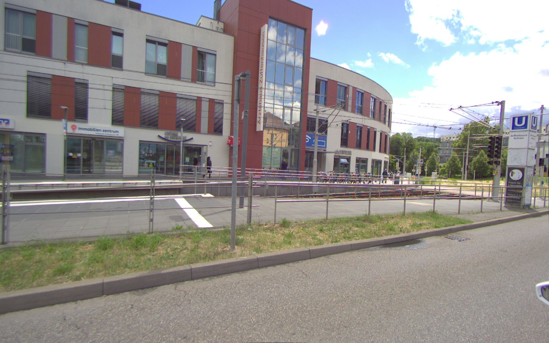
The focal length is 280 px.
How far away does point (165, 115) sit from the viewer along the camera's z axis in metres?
22.9

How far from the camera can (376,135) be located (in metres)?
38.4

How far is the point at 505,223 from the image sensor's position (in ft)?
27.4

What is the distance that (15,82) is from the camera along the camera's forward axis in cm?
1856

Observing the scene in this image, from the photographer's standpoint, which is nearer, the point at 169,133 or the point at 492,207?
the point at 492,207

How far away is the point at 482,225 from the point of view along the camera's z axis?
8065mm

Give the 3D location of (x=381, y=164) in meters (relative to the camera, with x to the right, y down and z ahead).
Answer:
(15.34, -1.22, 41.15)

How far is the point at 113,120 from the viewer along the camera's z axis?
21.3 meters

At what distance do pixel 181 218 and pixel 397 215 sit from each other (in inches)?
228

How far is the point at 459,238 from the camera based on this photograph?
21.0 feet

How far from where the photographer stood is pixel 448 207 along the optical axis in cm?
1017

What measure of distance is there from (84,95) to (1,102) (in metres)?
4.56

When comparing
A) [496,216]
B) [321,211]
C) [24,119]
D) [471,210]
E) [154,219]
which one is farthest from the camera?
[24,119]

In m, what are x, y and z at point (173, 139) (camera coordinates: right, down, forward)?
(-8.45, -2.73, 23.08)

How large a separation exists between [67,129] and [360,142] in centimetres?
2941

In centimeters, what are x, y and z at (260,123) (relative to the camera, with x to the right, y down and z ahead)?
(-139, -420, 2466)

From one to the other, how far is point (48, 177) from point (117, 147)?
5756 mm

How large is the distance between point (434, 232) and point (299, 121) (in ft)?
73.1

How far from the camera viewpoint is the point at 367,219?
7.45 meters

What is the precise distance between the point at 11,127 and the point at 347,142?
29728 millimetres

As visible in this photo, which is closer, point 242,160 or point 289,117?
point 242,160

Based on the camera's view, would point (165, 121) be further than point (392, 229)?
Yes

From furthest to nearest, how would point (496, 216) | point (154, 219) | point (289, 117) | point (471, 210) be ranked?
point (289, 117)
point (471, 210)
point (496, 216)
point (154, 219)
